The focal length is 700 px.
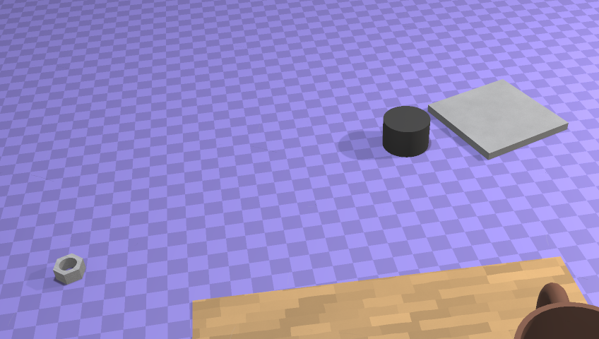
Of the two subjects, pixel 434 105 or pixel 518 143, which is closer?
pixel 518 143

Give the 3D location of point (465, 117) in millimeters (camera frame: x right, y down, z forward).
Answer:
(152, -48, 640)

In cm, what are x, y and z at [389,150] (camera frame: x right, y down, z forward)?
(7.9, -1.7, 61.3)

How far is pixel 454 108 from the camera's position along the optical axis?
2.142 feet

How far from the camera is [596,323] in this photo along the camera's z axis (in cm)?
36.8

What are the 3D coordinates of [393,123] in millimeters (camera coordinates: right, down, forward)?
(81, -40, 604)

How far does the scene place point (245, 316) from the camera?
0.478m

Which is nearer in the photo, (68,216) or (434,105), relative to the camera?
(68,216)

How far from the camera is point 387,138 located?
60.9 cm

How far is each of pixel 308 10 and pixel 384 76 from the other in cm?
17.9

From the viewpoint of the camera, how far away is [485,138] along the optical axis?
24.17 inches

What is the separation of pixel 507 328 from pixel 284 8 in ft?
1.717

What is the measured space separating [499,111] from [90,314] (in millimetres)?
397

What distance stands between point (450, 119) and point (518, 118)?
62 mm

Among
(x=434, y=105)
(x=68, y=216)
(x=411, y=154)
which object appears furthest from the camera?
(x=434, y=105)

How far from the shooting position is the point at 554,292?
388 millimetres

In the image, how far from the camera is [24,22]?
2.819 feet

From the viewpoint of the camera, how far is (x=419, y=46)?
30.10 inches

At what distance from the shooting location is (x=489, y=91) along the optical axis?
0.673 m

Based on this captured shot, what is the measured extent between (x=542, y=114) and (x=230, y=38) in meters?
0.356

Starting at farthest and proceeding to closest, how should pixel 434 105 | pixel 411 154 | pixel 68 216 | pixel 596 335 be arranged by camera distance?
pixel 434 105, pixel 411 154, pixel 68 216, pixel 596 335

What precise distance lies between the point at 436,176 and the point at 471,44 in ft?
0.777
